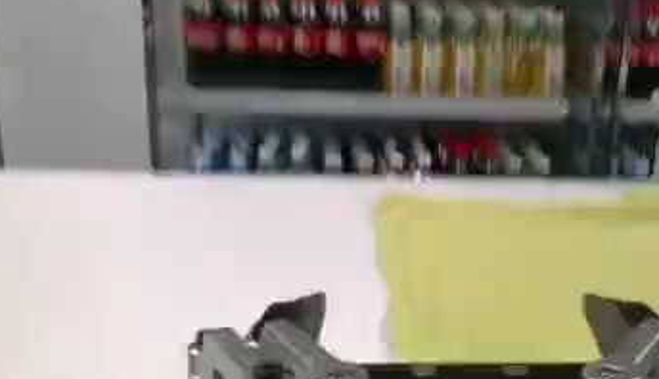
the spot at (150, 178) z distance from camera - 0.725 m
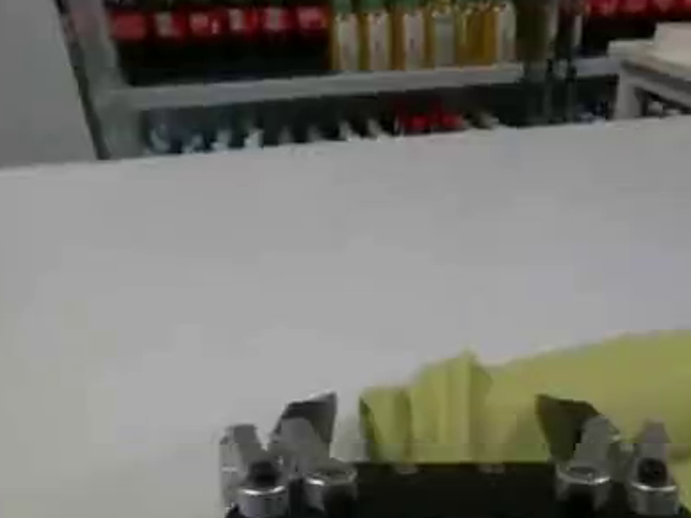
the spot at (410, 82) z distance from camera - 1.307 m
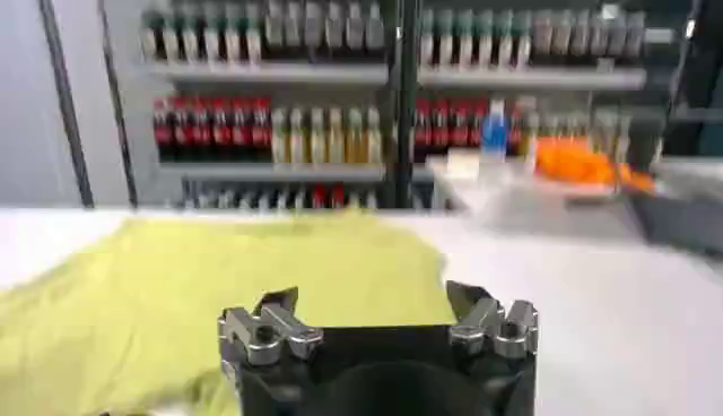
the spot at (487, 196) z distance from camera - 0.499 m
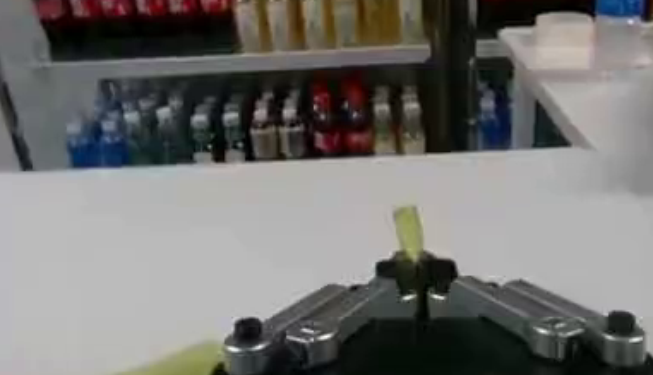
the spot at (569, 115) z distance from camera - 0.661 m
